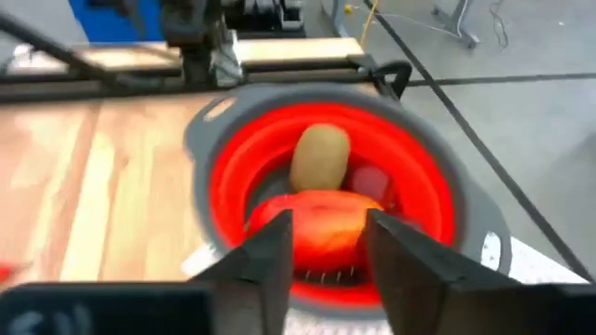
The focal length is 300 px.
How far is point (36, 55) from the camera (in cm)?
58.0
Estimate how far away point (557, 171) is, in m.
1.756
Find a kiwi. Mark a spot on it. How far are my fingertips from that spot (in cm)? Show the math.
Where the fingertips would meet: at (328, 220), depth ≈ 10.9 cm
Kiwi: at (321, 152), depth ≈ 25.5 cm
Ahead = object depth - fingertip depth = 25.5 - 10.9 = 14.6 cm
Right of the fingertips ≈ 0.8 cm
Down from the fingertips ≈ -3.3 cm
Distance = sqrt(ahead^2 + right^2 + down^2) = sqrt(14.6^2 + 0.8^2 + (-3.3)^2) = 15.0 cm
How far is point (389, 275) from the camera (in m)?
0.084
